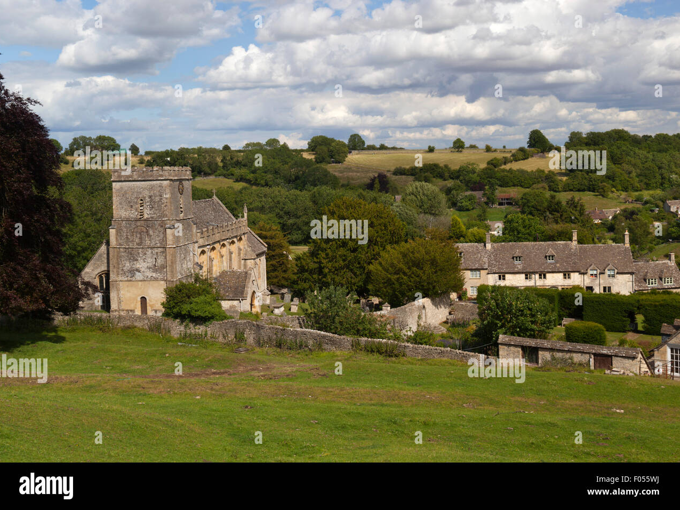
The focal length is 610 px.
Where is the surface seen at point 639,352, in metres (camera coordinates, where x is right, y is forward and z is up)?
(14.99, 30.75, -4.87)

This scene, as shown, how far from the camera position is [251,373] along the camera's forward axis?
94.7 feet

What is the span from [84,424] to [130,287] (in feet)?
86.3

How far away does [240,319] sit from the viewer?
39.3 m

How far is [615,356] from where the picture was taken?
30753mm

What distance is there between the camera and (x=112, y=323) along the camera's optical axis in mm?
39387

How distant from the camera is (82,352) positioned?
108ft

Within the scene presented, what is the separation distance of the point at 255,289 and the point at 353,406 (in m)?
28.9

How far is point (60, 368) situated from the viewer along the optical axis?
2939 centimetres

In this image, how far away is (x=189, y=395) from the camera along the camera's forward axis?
23664mm

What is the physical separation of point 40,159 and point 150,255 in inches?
478

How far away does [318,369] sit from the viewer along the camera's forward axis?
2962 cm

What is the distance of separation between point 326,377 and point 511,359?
1083cm

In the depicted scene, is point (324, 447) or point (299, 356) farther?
point (299, 356)

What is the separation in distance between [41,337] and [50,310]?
324 centimetres

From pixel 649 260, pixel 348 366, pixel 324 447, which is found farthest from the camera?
pixel 649 260

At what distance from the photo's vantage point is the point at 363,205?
5788 centimetres

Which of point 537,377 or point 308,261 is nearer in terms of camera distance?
point 537,377

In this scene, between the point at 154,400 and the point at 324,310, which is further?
the point at 324,310

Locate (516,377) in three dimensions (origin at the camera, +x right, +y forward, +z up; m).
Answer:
(7.95, 27.70, -5.51)

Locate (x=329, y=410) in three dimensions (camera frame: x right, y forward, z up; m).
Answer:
(-0.35, 21.22, -5.37)

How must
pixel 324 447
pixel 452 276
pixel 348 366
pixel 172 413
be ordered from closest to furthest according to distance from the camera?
pixel 324 447
pixel 172 413
pixel 348 366
pixel 452 276

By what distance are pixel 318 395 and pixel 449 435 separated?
6831 mm
